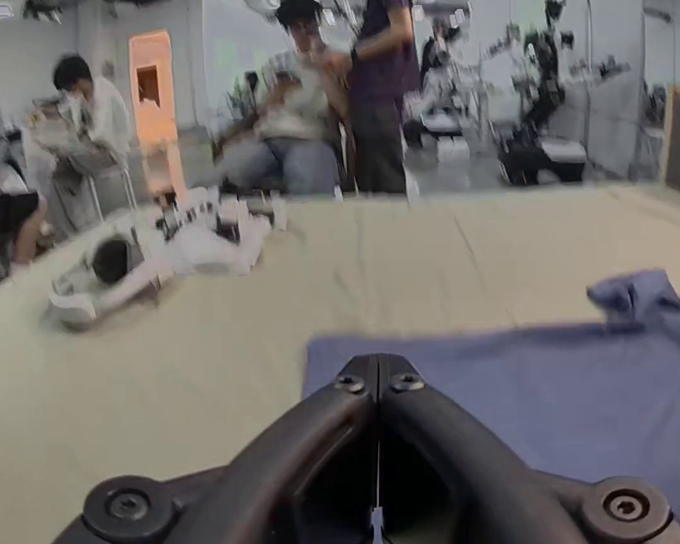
### If you stretched a string from the spot at pixel (147, 63) straight to the spot at pixel (290, 445), how long would it be in cm?
789.0 cm

### The spot at pixel (147, 63) is it farther from camera than the spot at pixel (678, 255)?
Yes

### Would the spot at pixel (612, 5) be farther from the viewpoint than the spot at pixel (119, 435)?
Yes

### Could you estimate how far the spot at pixel (290, 445) is from the camera in cm?
7.4 cm

### please estimate depth for the spot at pixel (225, 15)
Answer in cm.
560.7 cm

### From this vantage point, how far off is the spot at pixel (232, 333) in cm?
52.4 cm

